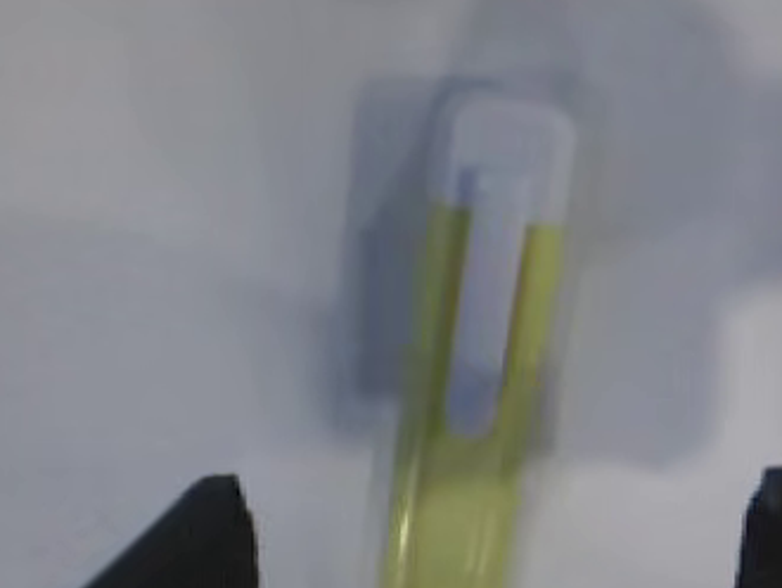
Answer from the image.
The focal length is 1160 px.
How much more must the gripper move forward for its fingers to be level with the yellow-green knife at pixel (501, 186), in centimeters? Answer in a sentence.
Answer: Moving straight along its axis, the tool tip reaches the level of the yellow-green knife after 1.4 cm.
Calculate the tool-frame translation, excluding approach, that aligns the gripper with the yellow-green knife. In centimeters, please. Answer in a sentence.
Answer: In the plane normal to the approach direction, the tool must move to align with the yellow-green knife by 0.1 cm right and 3.0 cm up.
